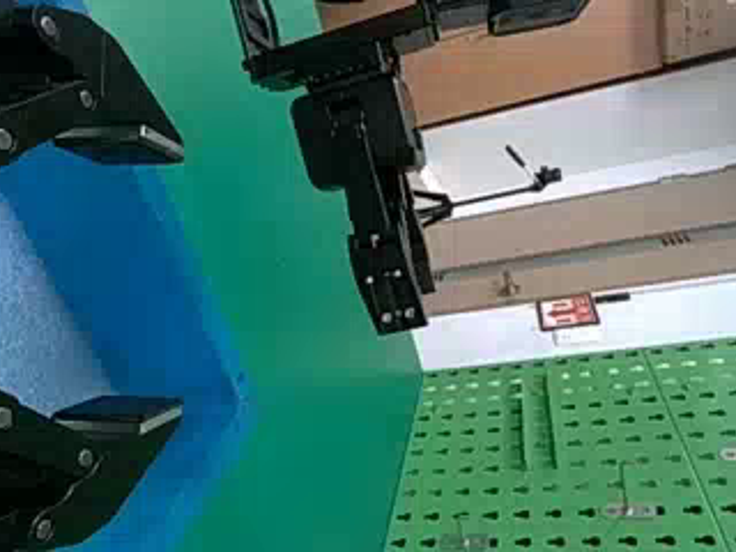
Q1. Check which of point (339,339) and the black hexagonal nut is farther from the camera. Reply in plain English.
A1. I can't find the black hexagonal nut in this picture.

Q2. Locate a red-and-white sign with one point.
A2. (569,311)

